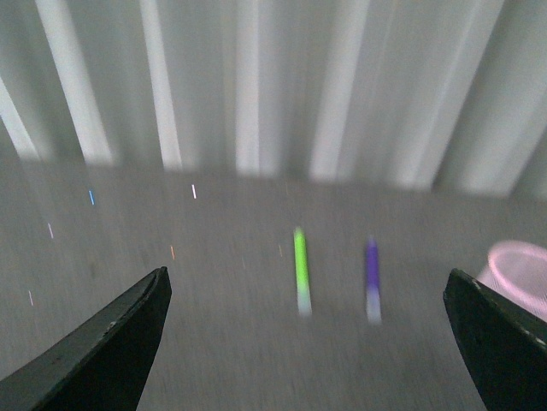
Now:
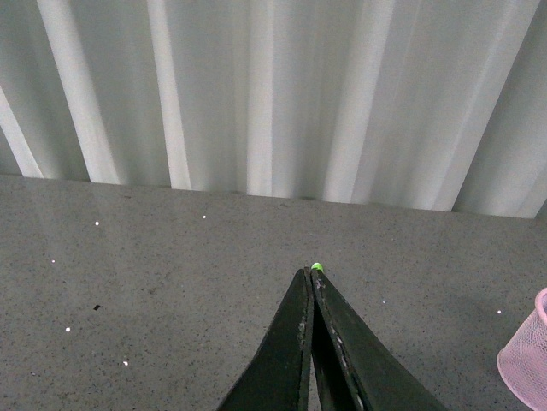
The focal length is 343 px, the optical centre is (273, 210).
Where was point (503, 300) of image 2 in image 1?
[471, 267]
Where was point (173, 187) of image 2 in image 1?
[165, 162]
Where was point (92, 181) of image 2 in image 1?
[86, 159]
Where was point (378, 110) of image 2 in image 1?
[359, 90]
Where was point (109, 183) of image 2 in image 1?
[104, 164]
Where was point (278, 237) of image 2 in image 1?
[264, 211]
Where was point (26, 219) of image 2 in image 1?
[23, 194]
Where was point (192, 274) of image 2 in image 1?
[182, 244]
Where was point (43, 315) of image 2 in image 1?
[42, 279]
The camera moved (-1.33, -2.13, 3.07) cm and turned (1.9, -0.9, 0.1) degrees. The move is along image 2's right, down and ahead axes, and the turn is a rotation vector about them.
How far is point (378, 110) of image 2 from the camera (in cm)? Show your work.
In image 1: (359, 90)
Lens distortion: small
With the camera's turn undone = (359, 90) rotated by (-1.9, 0.9, -0.1) degrees = (364, 102)
Shift in x = 364 - 378 = -14 px
Pixels from centre = 364 - 273 = 91 px
Depth = (focal length × move right - pixels from centre × move ahead) / shift = (343 × (-1.33) - 91 × 3.07) / (-14) = (-456.19 - 279.37) / (-14) = -735.56 / (-14) = 52.5 cm
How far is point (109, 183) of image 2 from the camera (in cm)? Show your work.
In image 1: (104, 164)
Lens distortion: small
With the camera's turn undone = (104, 164) rotated by (-1.9, 0.9, -0.1) degrees = (111, 176)
Shift in y = 176 - 183 = -7 px, too small to triangulate
Depth ≈ 65.0 cm
